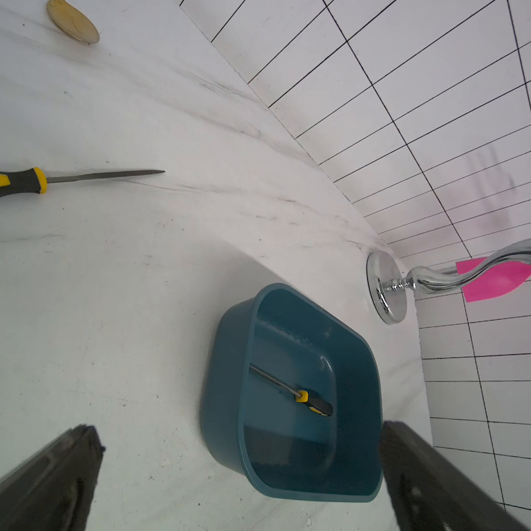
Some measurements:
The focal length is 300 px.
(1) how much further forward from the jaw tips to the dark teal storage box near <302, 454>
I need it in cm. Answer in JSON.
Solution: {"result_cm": 15.7}
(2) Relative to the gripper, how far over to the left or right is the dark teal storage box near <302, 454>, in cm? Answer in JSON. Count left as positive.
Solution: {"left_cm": -8.8}
